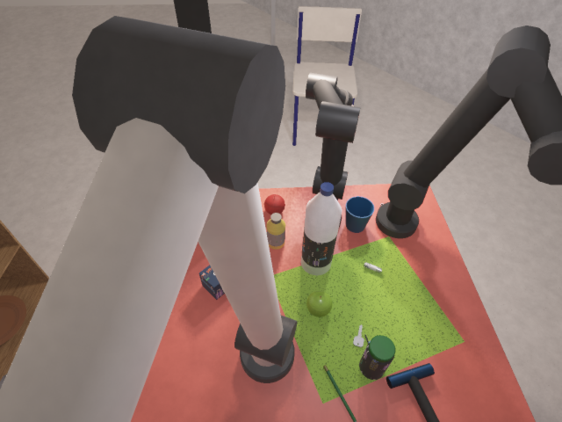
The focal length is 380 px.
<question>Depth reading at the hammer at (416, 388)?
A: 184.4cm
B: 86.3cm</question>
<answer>B</answer>
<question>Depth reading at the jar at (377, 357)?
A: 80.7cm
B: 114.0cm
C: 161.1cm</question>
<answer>A</answer>
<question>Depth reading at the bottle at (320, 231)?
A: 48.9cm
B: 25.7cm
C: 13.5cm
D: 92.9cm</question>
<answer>D</answer>
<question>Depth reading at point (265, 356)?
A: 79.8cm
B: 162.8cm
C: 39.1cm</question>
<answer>A</answer>
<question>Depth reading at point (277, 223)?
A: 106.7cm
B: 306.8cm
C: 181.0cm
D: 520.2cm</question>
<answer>A</answer>
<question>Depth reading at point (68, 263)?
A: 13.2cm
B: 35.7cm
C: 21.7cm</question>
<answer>C</answer>
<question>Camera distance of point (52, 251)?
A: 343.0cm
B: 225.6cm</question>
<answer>B</answer>
